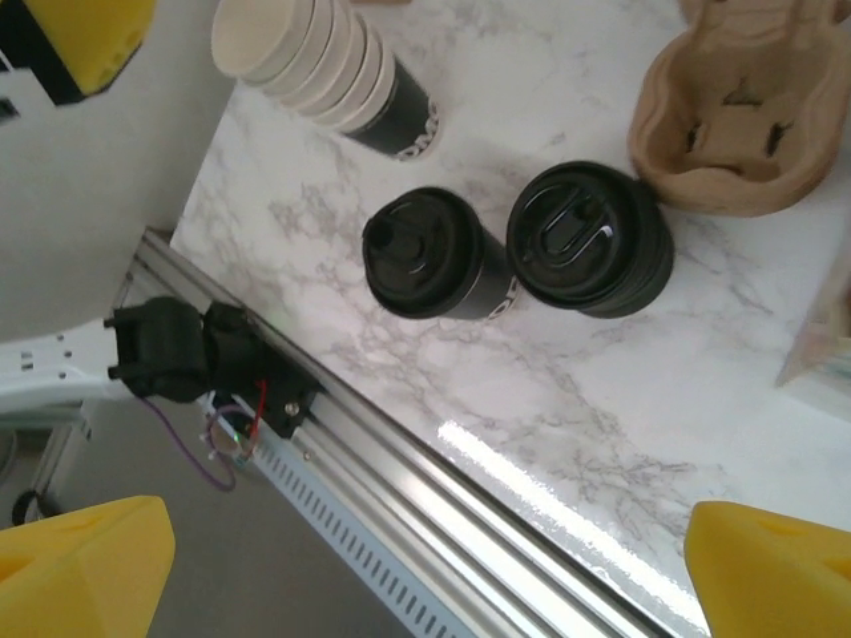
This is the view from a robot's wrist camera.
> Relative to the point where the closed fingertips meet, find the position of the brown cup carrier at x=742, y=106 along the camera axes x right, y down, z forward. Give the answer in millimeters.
198, -172, 231
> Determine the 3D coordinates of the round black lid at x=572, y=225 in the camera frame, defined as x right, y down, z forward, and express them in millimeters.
84, -56, 299
